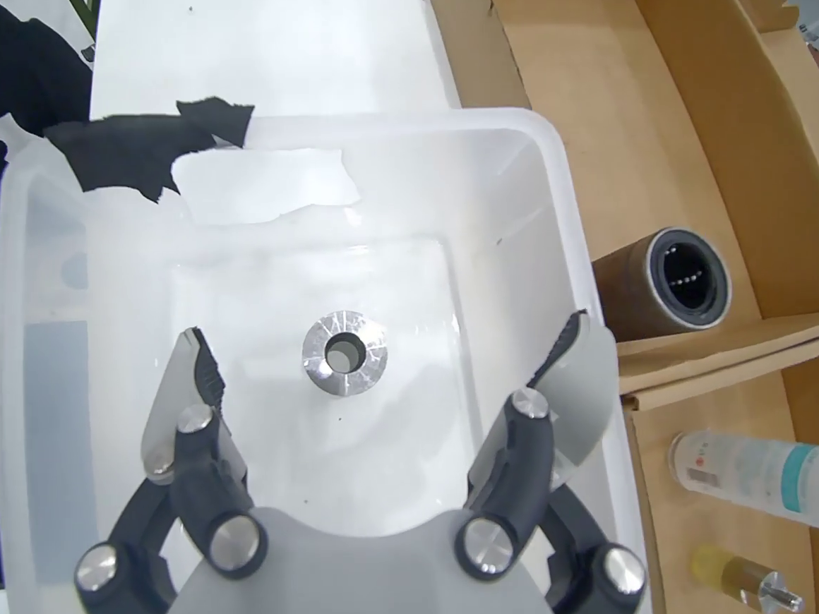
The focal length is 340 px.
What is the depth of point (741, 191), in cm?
23.3
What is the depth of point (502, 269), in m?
0.17
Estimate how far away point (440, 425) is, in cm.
19.9
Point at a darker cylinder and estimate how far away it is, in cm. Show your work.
Pixel: (678, 267)
Endpoints: (652, 235), (675, 333)
Span in the image = sqrt((675 - 652)^2 + (333 - 235)^2) = 101 px
True span ≈ 4.8 cm
Depth = focal length * true span / span in the image = 340 * 4.8 / 101 = 16.2 cm
